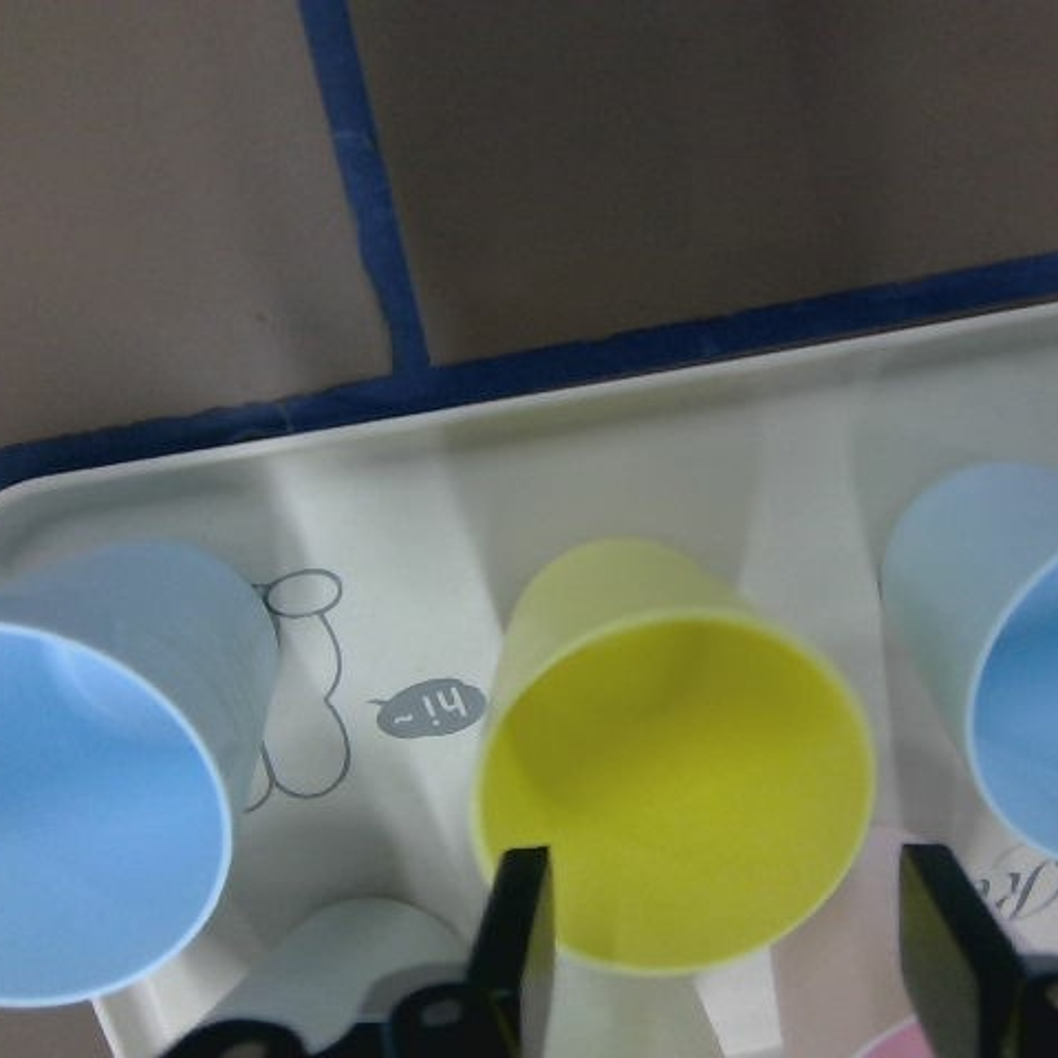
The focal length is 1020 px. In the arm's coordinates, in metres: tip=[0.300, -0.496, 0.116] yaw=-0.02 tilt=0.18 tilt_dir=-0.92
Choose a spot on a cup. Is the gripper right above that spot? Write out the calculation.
Cup: pixel (82, 876)
Spot straight below the gripper: (656, 674)
Offset right in the picture ≈ -0.122 m
Offset up in the picture ≈ -0.020 m
Picture right, in the arm's axes = (cos(yaw), sin(yaw)) = (cos(-0.02), sin(-0.02)) = (1.000, -0.020)
Picture up, in the arm's axes = (-sin(yaw), cos(yaw)) = (0.020, 1.000)
Move = offset right · picture right + offset up · picture up = -0.122 · (1.000, -0.020) + (-0.020) · (0.020, 1.000) = (-0.122, -0.018) m
Goal = tip + move = (0.300, -0.496) + (-0.122, -0.018) = (0.178, -0.514) m
Length of the move = √((-0.122)² + (-0.018)²) = 0.123 m
Lined up (within 0.02 m)? 0.123 ≥ 0.02, so no
